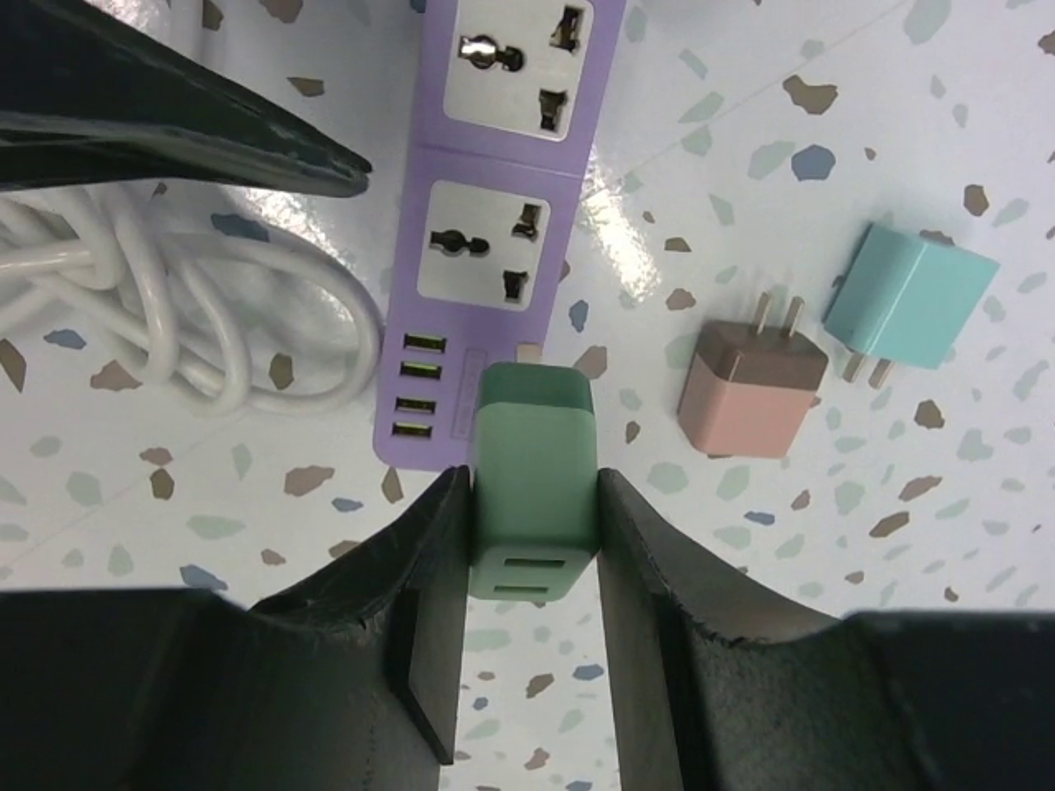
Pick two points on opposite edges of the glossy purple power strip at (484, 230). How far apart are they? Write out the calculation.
True size ≈ 4.7 cm
Opposite edges: (402, 220), (567, 241)
Apparent size = √((567 - 402)² + (241 - 220)²) = 166 px
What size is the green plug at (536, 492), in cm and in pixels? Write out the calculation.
True size ≈ 5.5 cm
Opposite edges: (533, 601), (541, 367)
Apparent size = √((541 - 533)² + (601 - 367)²) = 234 px
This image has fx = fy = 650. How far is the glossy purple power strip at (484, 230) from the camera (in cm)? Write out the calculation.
Distance = focal length × true size / apparent size = 650 × 4.7 / 166 = 18.4 cm
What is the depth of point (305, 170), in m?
0.093
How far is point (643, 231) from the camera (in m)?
0.221
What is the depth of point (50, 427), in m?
0.222
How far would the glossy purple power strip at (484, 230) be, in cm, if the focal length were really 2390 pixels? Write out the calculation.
Distance = focal length × true size / apparent size = 2390 × 4.7 / 166 = 67.7 cm
